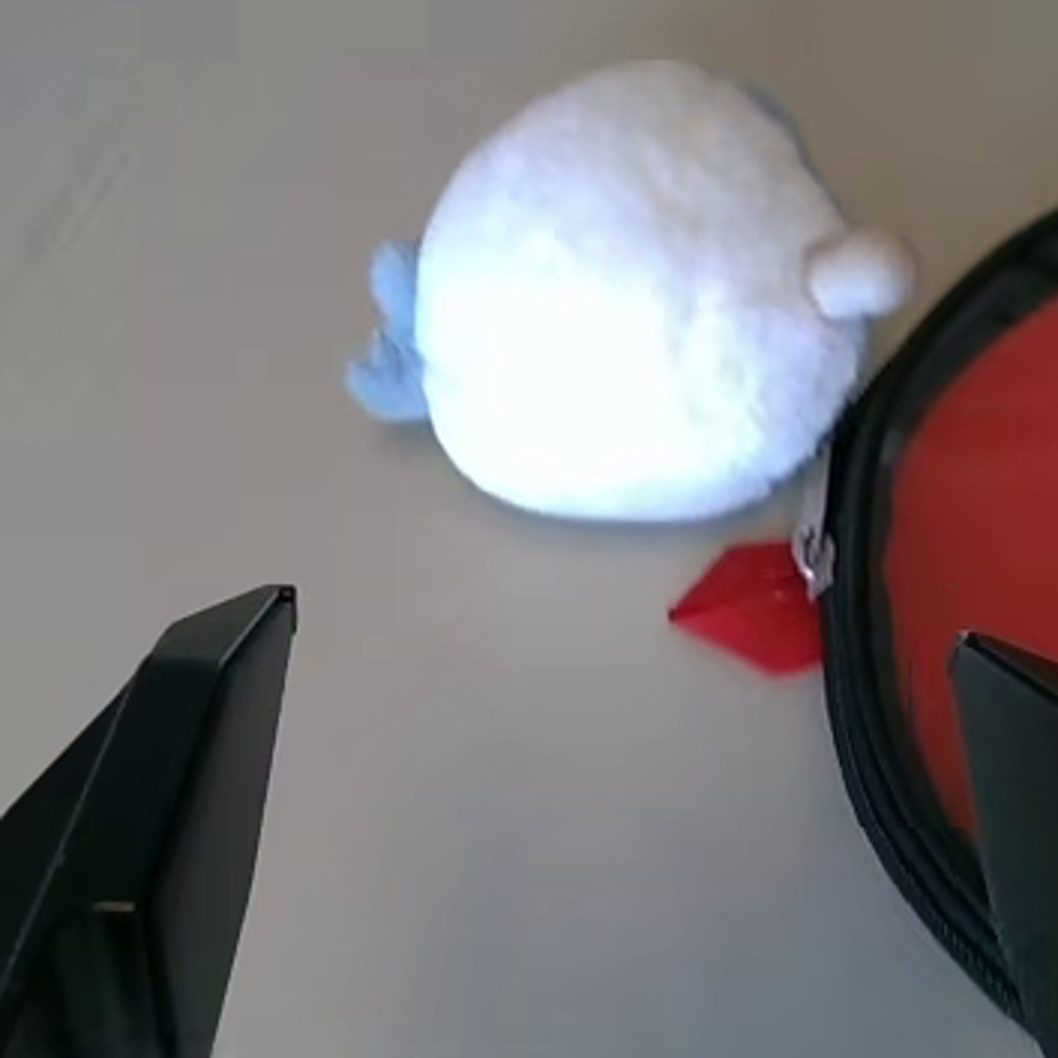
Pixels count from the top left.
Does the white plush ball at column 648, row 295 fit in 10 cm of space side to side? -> yes
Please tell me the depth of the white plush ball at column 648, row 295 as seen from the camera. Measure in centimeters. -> 20.7 cm, roughly.
